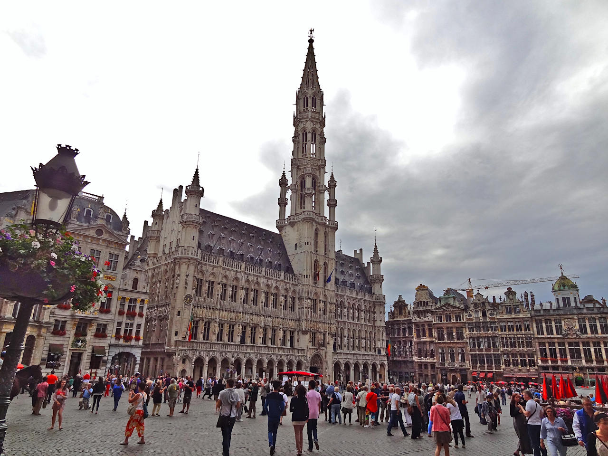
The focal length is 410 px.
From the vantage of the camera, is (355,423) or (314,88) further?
(314,88)

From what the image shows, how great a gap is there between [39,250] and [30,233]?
456 millimetres

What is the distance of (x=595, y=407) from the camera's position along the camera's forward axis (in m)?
15.1

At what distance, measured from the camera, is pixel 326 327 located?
62.9 m

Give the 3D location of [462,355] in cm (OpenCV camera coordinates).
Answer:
(2766, 2220, 7169)

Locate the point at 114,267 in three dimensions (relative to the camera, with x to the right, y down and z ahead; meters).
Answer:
(-19.22, 4.03, 41.81)

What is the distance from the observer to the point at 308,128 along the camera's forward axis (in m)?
74.1

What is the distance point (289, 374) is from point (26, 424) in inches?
988

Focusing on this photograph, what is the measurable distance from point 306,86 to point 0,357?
66.9 metres

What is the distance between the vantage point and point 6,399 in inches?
246

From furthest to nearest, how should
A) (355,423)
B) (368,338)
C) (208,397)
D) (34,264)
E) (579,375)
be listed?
(368,338) → (579,375) → (208,397) → (355,423) → (34,264)

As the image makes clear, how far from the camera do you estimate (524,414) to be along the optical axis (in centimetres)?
1188

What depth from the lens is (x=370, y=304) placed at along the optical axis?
247 feet

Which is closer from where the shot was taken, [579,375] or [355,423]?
[355,423]

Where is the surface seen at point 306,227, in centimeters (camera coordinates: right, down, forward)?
(41, -11, 6538)

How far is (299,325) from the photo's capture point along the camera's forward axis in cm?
6006

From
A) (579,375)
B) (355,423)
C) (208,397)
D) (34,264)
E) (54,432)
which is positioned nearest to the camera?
(34,264)

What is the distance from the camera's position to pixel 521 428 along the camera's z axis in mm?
12320

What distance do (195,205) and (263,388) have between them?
104 feet

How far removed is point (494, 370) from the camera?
66875 mm

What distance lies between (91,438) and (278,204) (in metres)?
60.7

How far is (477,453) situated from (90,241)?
3829 centimetres
